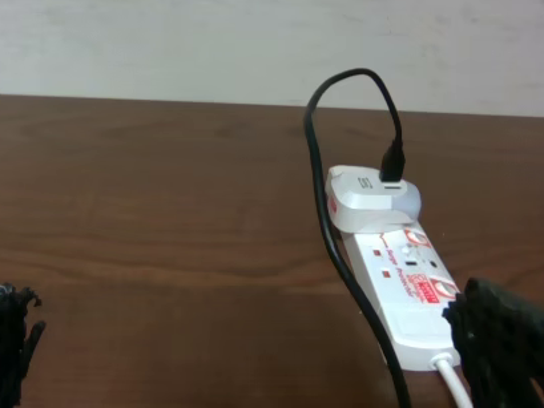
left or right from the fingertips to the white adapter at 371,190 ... right
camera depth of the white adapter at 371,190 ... 336 mm
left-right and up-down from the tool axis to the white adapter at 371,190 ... right by 108 mm, down by 85 mm
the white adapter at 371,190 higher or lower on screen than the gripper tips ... higher
